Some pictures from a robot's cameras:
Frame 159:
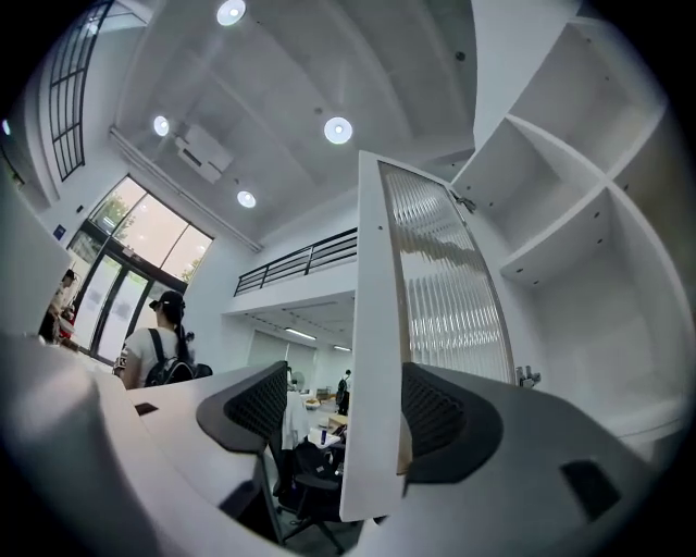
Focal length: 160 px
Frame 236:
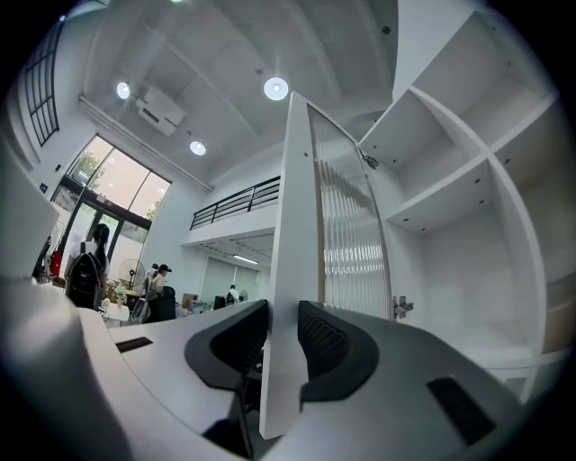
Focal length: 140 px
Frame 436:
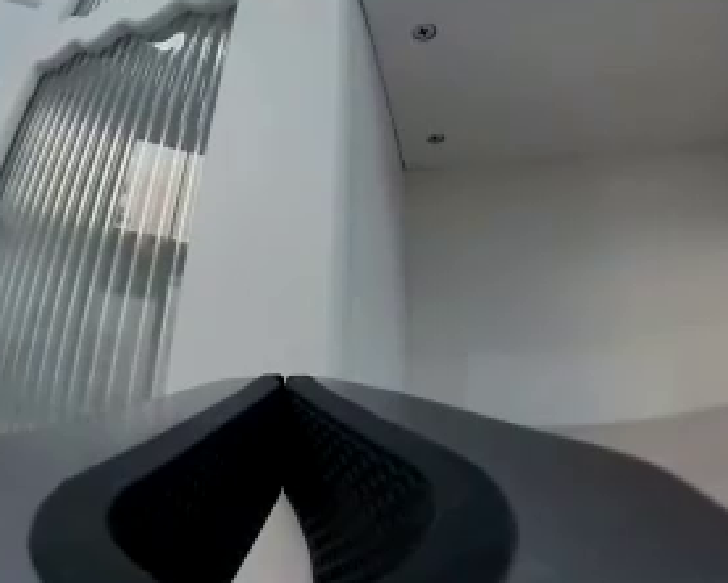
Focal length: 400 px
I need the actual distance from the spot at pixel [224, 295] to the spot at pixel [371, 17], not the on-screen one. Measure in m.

0.18

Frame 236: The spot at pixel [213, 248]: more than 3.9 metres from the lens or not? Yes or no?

yes

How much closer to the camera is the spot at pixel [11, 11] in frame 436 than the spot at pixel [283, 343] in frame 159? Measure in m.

4.70

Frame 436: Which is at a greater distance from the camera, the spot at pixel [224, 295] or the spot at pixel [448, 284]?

spot at pixel [448, 284]

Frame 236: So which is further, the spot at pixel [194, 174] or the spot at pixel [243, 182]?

spot at pixel [194, 174]

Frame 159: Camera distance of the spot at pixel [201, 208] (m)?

3.52

